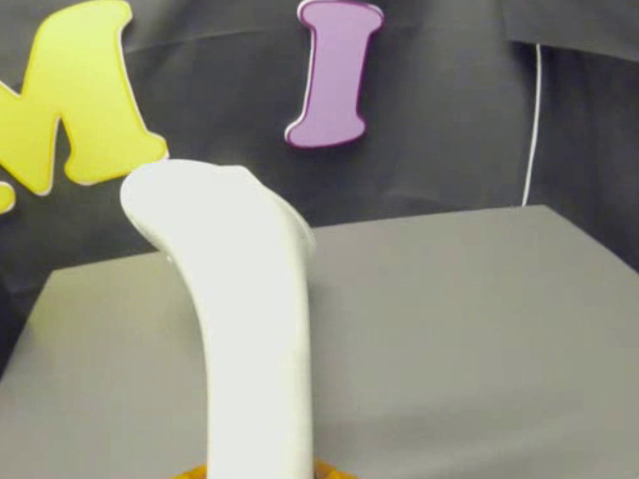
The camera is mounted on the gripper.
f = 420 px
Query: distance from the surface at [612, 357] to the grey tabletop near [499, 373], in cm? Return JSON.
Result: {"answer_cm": 9.1}
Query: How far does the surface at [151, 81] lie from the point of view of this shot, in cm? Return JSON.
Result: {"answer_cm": 56.1}
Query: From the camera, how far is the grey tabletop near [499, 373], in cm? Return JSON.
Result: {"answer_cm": 21.3}
